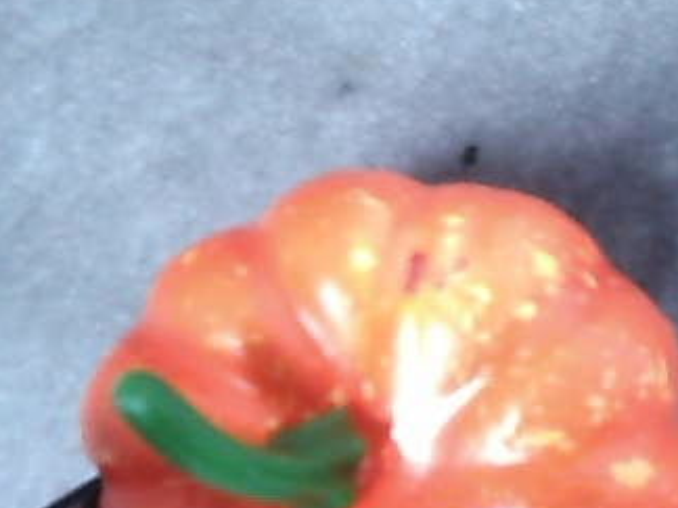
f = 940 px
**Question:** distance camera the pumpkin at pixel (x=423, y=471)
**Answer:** Looks like 9.8 cm.

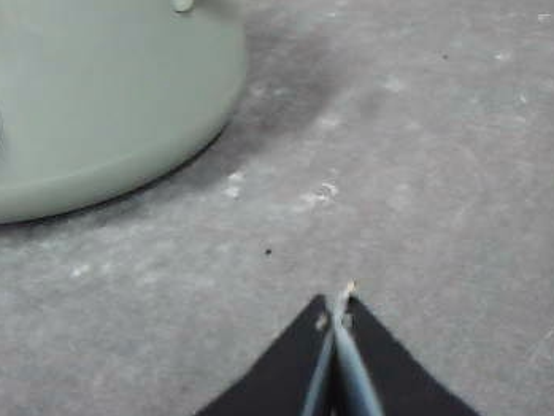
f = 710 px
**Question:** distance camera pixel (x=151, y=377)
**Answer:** Looks like 28.7 cm.

